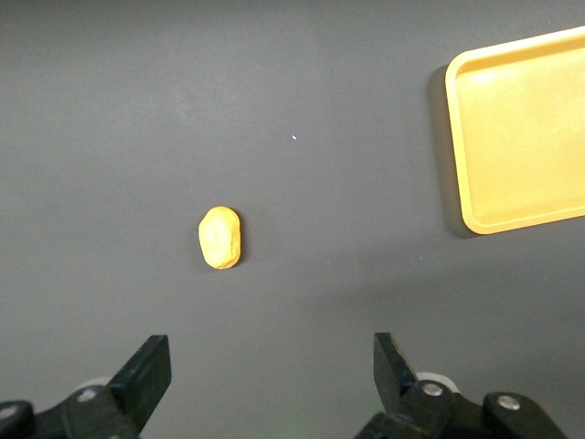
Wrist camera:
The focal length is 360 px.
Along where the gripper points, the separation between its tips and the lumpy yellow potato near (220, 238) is 14 inches.
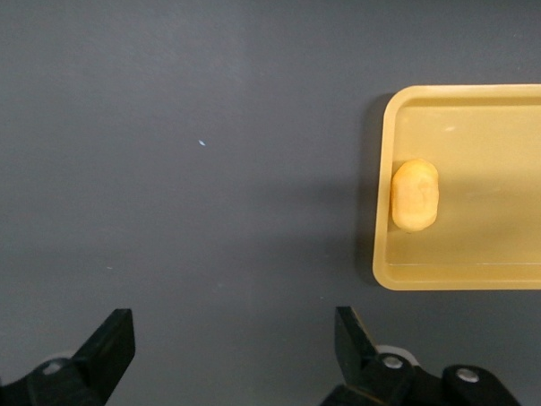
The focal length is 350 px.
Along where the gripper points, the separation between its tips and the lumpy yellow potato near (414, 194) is 10 inches.
